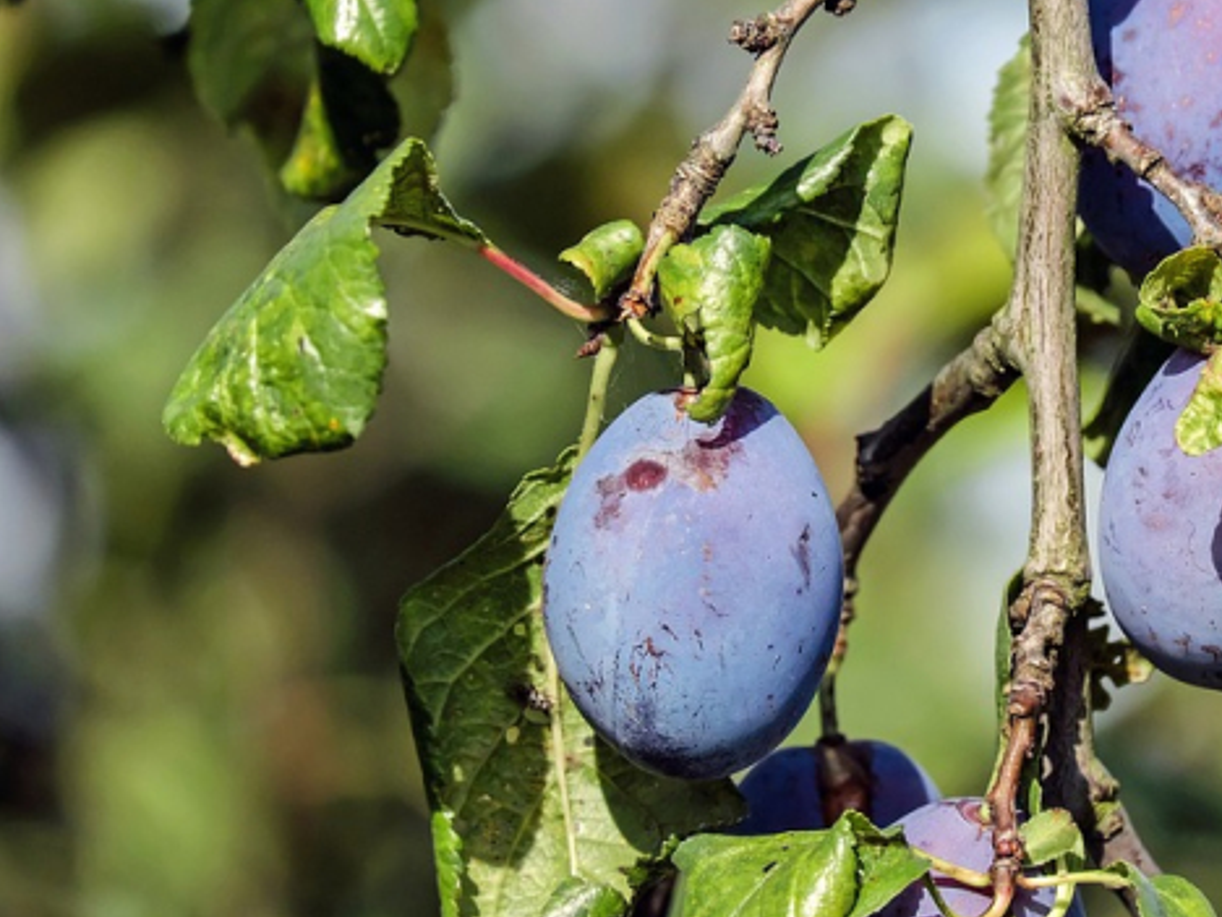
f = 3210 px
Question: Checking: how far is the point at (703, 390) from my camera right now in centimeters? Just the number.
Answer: 39

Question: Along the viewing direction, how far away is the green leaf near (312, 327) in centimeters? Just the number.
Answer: 38

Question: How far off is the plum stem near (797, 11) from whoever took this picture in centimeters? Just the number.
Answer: 39

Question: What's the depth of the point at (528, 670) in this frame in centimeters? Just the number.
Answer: 42

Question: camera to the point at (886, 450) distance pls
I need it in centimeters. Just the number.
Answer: 44

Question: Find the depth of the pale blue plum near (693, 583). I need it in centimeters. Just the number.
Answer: 39

